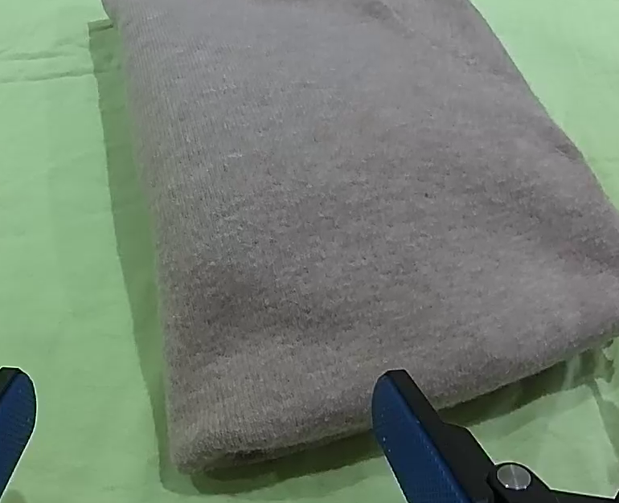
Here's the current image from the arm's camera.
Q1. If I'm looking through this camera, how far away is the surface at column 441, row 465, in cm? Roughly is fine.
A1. 9 centimeters

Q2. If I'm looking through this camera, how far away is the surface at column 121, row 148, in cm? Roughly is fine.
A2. 24 centimeters

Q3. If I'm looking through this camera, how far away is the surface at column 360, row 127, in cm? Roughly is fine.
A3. 20 centimeters

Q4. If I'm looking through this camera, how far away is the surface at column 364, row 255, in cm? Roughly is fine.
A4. 17 centimeters

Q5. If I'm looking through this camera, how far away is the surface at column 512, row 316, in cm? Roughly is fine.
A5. 17 centimeters

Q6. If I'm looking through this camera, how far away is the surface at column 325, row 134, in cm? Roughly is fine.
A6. 19 centimeters

